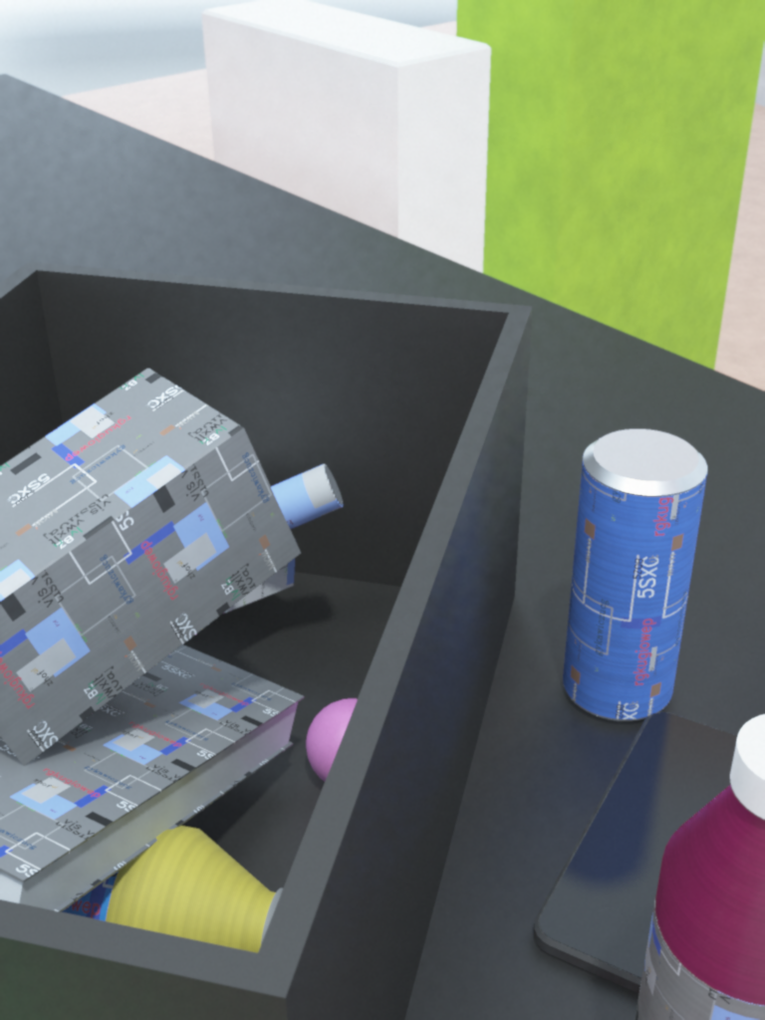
What distance is pixel (623, 248) from the camera at (meters)? Tell me briefly.
Somewhere near 1.684 m.

Along the viewing direction, how far away is the can at (632, 572) (meters)? Answer in a sentence.
It's about 0.531 m away.

Depth of the book at (133, 774) from the viewer (meters)? Tell me briefly.
Looks like 0.438 m.

Checking: how far is pixel (291, 643) from my camera right now (meters)? Tell me briefly.
About 0.630 m from the camera.

Which is closer to the camera if you compare pixel (313, 892) and pixel (65, 391)? Tell me briefly.
Pixel (313, 892).

